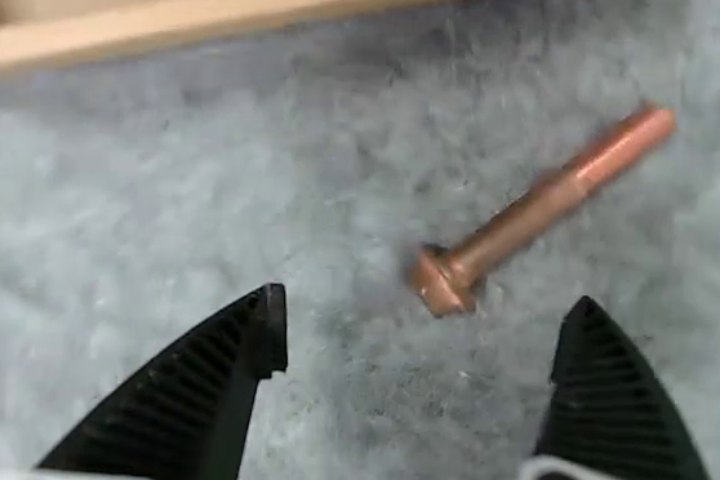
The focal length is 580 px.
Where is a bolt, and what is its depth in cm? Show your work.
Position in the image: (532, 213)
Edge pixels: (419, 295), (668, 136)
Apparent size = √((668 - 419)² + (295 - 136)²) = 295 px
Physical size ≈ 7.1 cm
Distance from the camera = focal length × physical size / apparent size = 580 × 7.1 / 295 = 14.0 cm
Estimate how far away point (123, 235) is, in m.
0.144
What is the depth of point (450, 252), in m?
0.143
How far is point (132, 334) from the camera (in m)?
0.148
